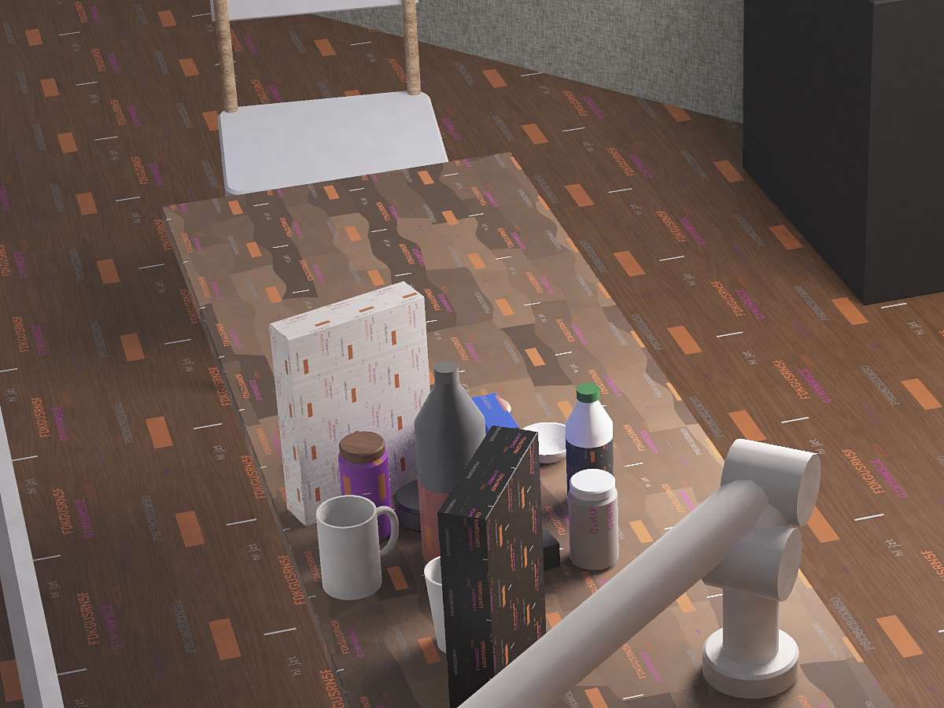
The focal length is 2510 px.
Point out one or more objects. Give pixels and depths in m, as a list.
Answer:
- box (348, 389): 3.285 m

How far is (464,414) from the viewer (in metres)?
3.08

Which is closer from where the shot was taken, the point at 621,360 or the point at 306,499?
the point at 306,499

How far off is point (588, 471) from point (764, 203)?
261.9cm

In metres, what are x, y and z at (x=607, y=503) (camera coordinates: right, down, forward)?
(0.171, 0.188, 3.170)

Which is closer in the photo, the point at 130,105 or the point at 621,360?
the point at 621,360

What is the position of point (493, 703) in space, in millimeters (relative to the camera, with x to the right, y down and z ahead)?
(24, 387, 2779)

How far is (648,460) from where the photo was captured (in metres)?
3.45

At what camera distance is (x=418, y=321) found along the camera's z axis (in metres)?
3.30

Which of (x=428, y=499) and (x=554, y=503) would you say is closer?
(x=428, y=499)

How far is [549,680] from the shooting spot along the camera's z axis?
2799 millimetres

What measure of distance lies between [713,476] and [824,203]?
209.7 centimetres

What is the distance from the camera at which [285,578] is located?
14.737 feet

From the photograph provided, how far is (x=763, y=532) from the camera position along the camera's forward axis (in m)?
2.90

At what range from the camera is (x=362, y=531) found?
10.322 ft

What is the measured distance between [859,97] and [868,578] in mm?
1150

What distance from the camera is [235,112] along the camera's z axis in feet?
16.95

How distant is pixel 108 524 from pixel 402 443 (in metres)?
1.44
